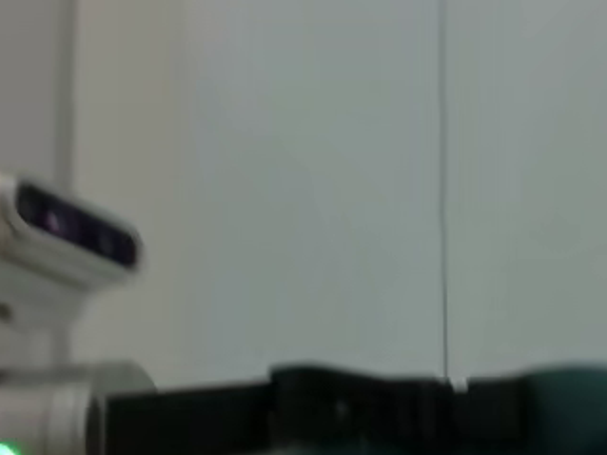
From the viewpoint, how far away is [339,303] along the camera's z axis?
0.804m

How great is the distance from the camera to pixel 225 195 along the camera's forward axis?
0.950 metres

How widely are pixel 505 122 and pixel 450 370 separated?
0.505 ft

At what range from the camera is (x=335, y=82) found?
82.3cm

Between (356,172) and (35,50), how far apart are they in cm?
56.5

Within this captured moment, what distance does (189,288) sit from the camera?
3.274 feet

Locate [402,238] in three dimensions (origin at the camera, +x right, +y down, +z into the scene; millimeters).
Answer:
(64, 7, 747)

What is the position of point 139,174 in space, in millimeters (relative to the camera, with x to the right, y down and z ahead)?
(-149, -48, 1094)

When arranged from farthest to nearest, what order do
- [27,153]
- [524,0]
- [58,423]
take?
[27,153]
[524,0]
[58,423]

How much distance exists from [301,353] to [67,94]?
1.750 feet

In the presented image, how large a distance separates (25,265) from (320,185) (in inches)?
16.37

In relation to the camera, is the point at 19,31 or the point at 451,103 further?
the point at 19,31

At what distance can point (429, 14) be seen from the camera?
2.414 feet

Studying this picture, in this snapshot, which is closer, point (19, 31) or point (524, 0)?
point (524, 0)

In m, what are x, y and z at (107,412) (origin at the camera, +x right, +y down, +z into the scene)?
(-0.061, 0.058, 0.367)

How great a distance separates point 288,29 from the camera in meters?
0.879

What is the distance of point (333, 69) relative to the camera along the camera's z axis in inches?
32.51

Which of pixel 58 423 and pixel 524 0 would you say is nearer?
pixel 58 423

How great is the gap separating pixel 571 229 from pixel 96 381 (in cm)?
32.4

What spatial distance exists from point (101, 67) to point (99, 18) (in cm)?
4.9

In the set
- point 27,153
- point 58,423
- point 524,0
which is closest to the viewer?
point 58,423

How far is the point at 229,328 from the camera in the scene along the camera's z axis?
3.070 ft

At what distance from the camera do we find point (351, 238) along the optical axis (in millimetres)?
797
